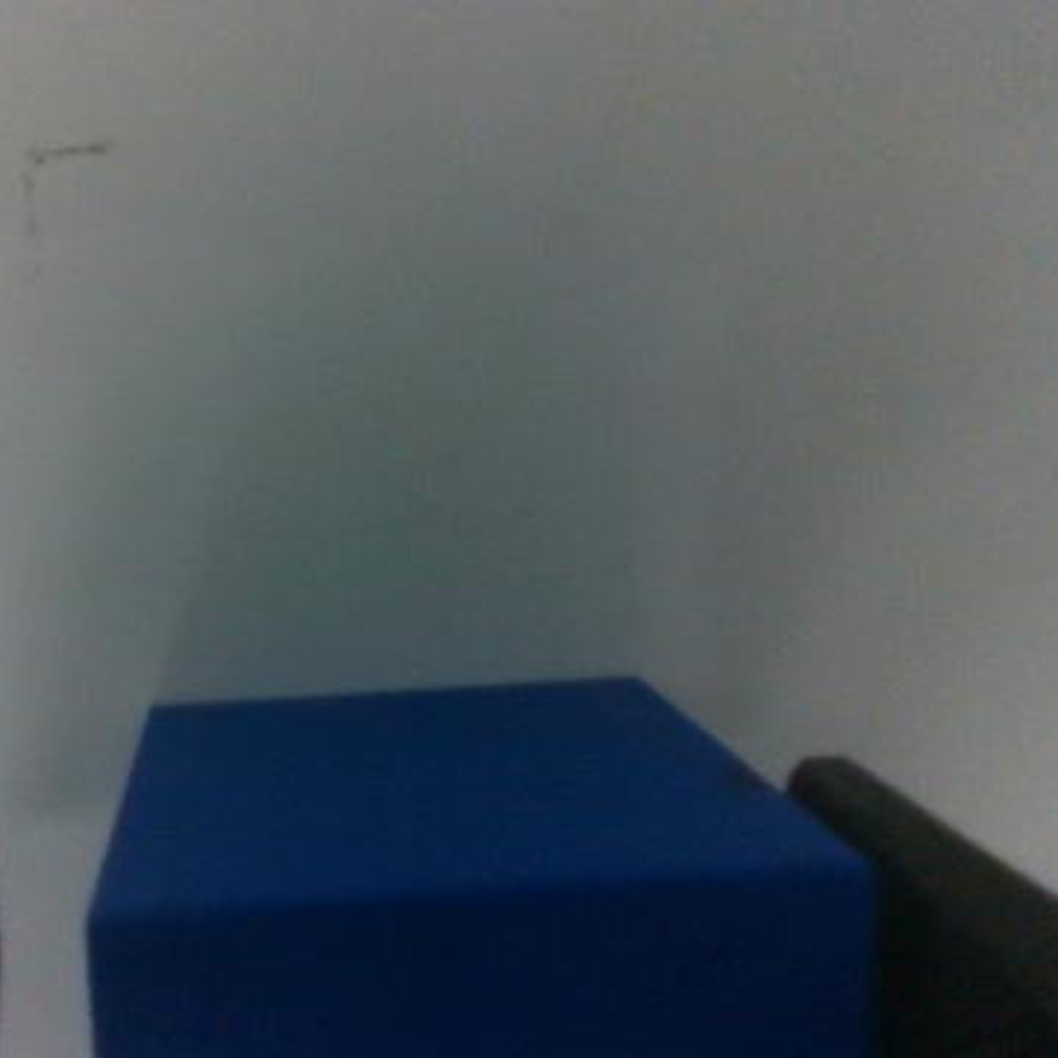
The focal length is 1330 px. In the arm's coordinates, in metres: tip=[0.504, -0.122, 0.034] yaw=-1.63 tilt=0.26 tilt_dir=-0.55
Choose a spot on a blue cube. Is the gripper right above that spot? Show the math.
Blue cube: pixel (474, 865)
Going straight down, the gripper lands at: (384, 876)
Offset right in the picture ≈ 0.004 m
Offset up in the picture ≈ 0.008 m
Picture right, in the arm's axes = (cos(yaw), sin(yaw)) = (cos(-1.63), sin(-1.63)) = (-0.059, -0.998)
Picture up, in the arm's axes = (-sin(yaw), cos(yaw)) = (0.998, -0.059)
Move = offset right * picture right + offset up * picture up = 0.004 * (-0.059, -0.998) + 0.008 * (0.998, -0.059) = (0.008, -0.004) m
Goal = tip + move = (0.504, -0.122) + (0.008, -0.004) = (0.512, -0.126) m
Length of the move = sqrt(0.008^2 + (-0.004)^2) = 0.009 m
Lined up (within 0.02 m)? 0.009 < 0.02, so yes
